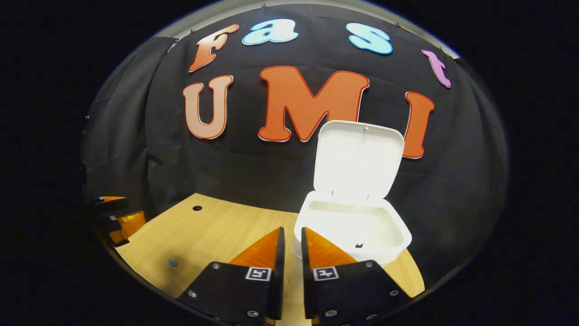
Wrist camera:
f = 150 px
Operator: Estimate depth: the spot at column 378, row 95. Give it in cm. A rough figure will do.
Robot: 35
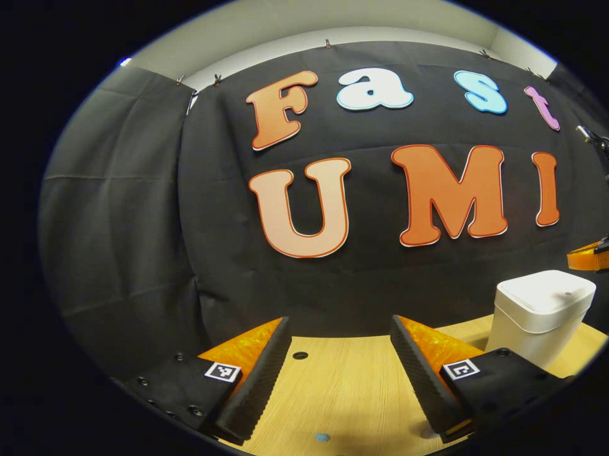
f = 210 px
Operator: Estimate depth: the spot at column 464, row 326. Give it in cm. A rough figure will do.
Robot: 39
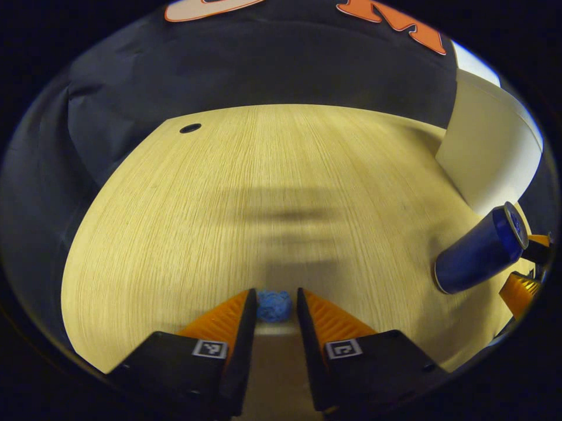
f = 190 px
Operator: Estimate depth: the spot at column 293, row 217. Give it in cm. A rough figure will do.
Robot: 21
